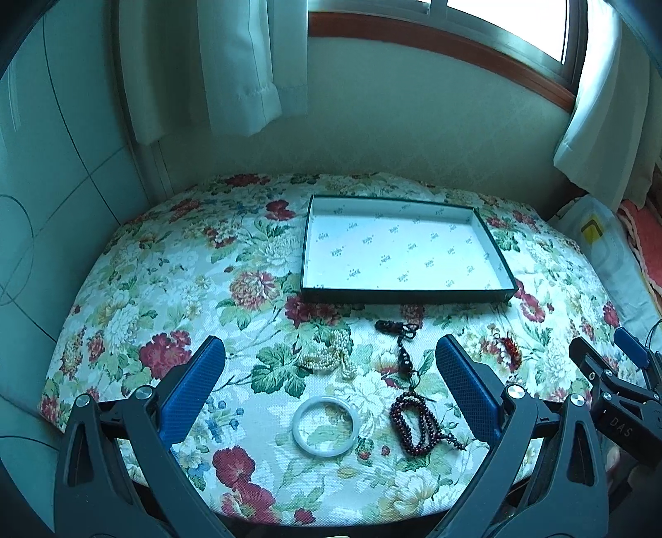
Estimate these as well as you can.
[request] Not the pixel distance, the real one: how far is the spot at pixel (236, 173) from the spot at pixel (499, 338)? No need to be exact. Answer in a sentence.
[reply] The distance is about 0.71 m.
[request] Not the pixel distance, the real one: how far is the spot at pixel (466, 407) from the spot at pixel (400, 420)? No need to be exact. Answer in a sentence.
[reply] The distance is about 0.18 m.
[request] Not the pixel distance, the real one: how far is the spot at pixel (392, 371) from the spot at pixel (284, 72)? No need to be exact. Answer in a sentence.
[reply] The distance is about 0.54 m.
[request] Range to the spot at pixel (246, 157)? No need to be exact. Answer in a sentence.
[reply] It's about 0.61 m away.
